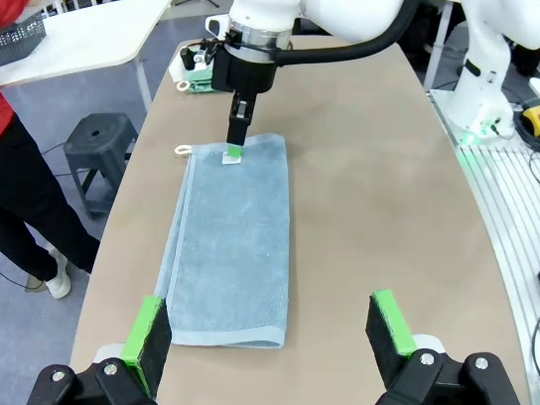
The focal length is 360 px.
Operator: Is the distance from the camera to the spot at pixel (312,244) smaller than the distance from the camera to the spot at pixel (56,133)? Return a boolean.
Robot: True
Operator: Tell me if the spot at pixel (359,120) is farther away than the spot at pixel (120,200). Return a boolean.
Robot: True
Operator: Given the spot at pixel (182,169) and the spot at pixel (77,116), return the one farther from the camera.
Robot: The spot at pixel (77,116)
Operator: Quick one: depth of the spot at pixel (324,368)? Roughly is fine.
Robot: About 387 mm
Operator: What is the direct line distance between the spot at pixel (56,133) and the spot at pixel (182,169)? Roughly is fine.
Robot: About 2037 mm
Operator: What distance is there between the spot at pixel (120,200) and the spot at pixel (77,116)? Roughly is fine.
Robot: About 2064 mm
